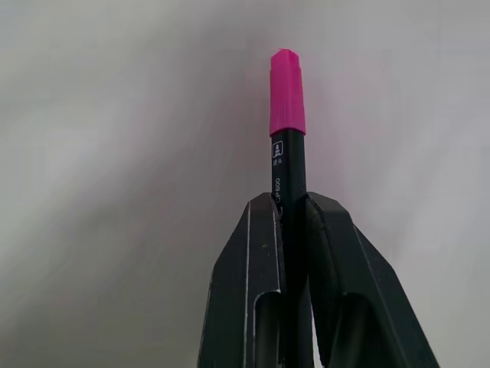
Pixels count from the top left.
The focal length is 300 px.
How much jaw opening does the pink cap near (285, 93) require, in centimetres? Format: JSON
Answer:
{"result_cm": 1.1}
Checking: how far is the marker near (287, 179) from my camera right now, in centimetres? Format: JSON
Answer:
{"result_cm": 9.5}
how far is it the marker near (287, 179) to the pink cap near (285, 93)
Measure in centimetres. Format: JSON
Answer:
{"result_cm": 3.1}
